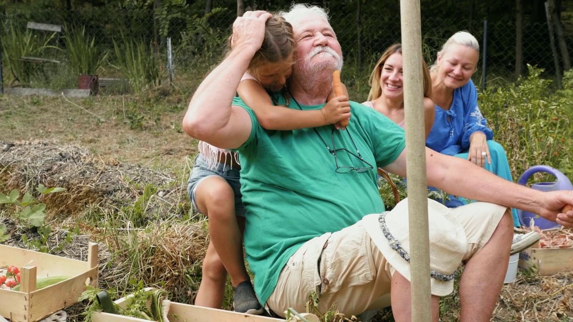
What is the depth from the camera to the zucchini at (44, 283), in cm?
237.1
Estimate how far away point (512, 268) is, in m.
3.010
